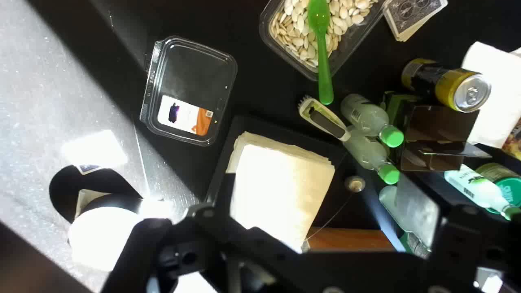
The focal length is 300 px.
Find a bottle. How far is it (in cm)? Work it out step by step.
Position in the image: (364, 114)
Opposite edges: (362, 132), (383, 109)
Span in pixels = √((383 − 362)² + (132 − 109)²) = 31 px
Physical span ≈ 4.8 cm
Depth = focal length × physical span / span in pixels = 300 × 4.8 / 31 = 46.5 cm
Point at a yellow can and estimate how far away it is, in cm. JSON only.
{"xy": [460, 88], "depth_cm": 41.6}
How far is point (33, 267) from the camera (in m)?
0.646
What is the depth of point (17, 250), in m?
0.622
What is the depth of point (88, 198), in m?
0.585
